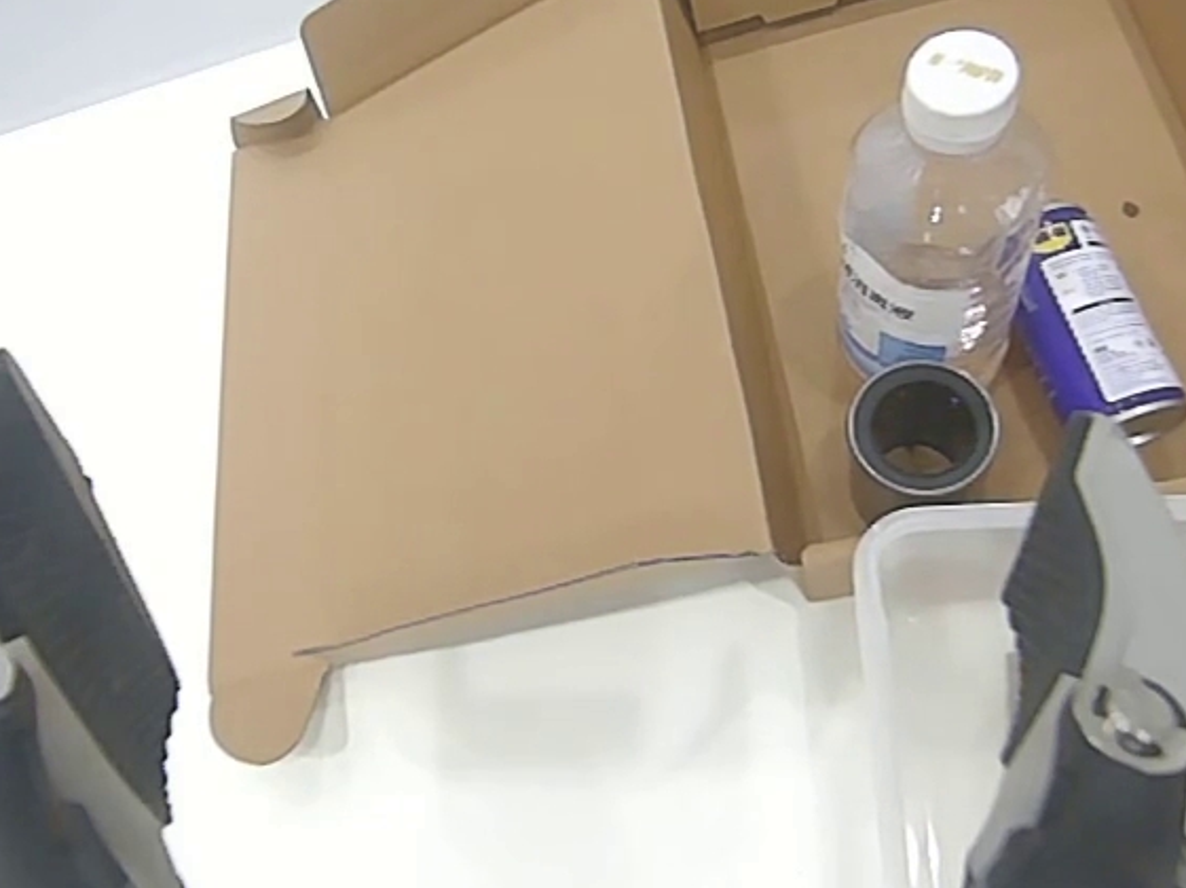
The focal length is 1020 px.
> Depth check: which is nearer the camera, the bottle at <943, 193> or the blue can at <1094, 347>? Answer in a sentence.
In the depth comparison of the bottle at <943, 193> and the blue can at <1094, 347>, the closer one is the bottle.
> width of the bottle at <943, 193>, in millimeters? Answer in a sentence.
The physical width of the bottle at <943, 193> comes out to 57 mm.
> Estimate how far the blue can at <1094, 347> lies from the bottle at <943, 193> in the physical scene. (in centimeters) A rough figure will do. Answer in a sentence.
Measured in 3D, the distance from the bottle at <943, 193> to the blue can at <1094, 347> is 12 cm.
